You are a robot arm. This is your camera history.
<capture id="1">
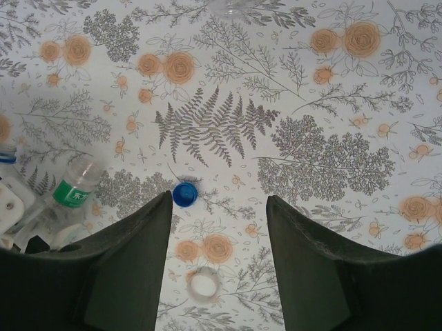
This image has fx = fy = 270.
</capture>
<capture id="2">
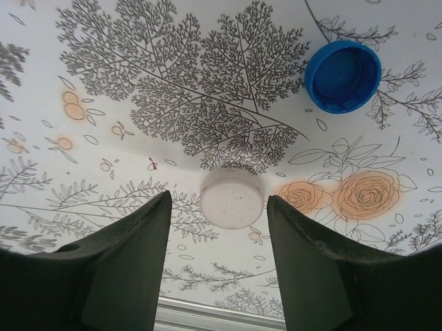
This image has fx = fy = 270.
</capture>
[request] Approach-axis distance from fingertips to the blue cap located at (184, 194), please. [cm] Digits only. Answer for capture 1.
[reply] 11.7
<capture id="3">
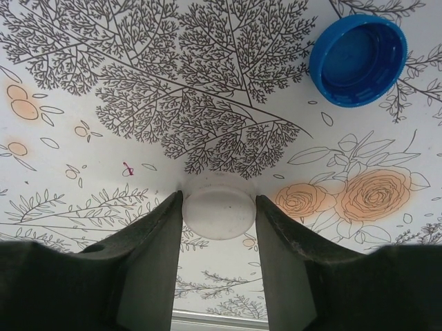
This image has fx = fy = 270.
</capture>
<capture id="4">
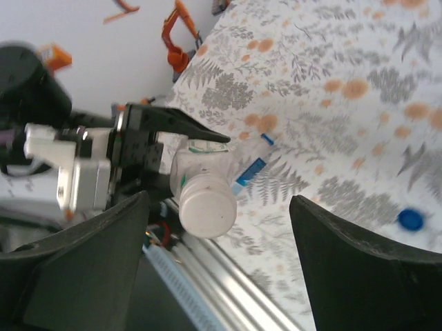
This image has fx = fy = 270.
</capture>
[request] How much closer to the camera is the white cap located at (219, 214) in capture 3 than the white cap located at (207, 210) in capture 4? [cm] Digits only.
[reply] 3.9
